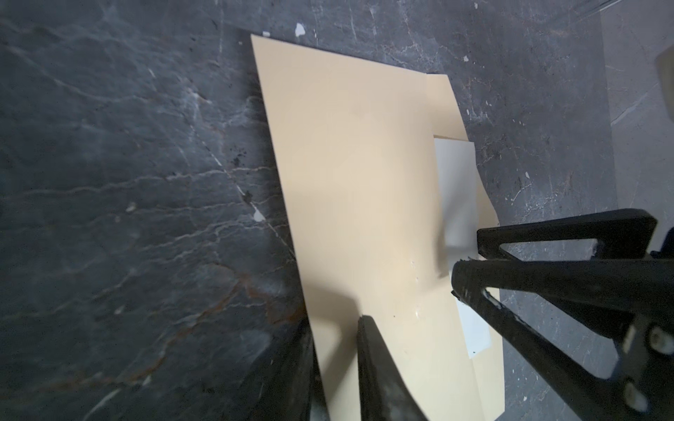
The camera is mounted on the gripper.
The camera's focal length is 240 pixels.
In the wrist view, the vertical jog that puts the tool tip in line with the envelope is 7 centimetres up.
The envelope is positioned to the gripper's right.
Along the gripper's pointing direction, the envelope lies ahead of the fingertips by 6 centimetres.
